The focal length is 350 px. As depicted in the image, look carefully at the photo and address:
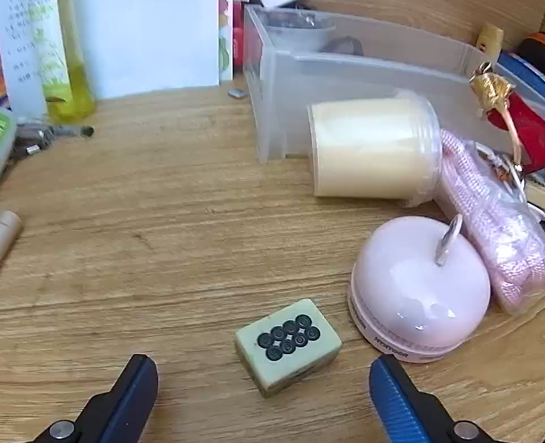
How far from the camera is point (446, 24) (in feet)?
1.383

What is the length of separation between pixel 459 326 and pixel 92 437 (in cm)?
12.5

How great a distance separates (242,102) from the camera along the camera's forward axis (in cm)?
29.3

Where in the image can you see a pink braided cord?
(495,220)

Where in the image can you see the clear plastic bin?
[353, 72]

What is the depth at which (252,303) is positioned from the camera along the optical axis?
0.152 m

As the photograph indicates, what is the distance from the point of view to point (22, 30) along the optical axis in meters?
0.222

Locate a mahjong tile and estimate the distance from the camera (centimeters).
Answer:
[288, 346], 11.9 centimeters

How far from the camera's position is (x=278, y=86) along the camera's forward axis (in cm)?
19.0

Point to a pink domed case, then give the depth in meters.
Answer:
(419, 289), 0.118 meters

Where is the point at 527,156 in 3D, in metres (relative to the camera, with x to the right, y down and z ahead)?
(0.153, -0.045, 0.168)

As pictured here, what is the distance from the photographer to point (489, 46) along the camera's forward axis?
0.400 meters

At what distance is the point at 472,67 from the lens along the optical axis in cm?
32.6

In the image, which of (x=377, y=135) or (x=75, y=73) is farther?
(x=75, y=73)

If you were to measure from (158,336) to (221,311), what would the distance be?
3.0 cm

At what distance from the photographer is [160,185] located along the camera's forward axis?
0.206 m

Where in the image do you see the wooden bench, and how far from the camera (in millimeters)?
[178, 220], 186 millimeters

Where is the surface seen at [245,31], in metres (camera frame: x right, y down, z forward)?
(-0.025, -0.182, 0.296)

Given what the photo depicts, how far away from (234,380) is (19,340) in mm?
104

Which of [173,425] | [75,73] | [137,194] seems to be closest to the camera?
[173,425]

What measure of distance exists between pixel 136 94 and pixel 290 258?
241mm

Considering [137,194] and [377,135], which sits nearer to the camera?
[377,135]

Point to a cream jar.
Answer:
[370, 147]
